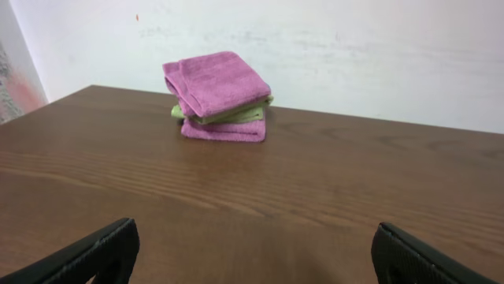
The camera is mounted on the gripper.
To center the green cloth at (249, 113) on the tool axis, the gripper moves 1 centimeter left and 9 centimeters down.
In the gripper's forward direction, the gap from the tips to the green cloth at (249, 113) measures 39 centimeters.
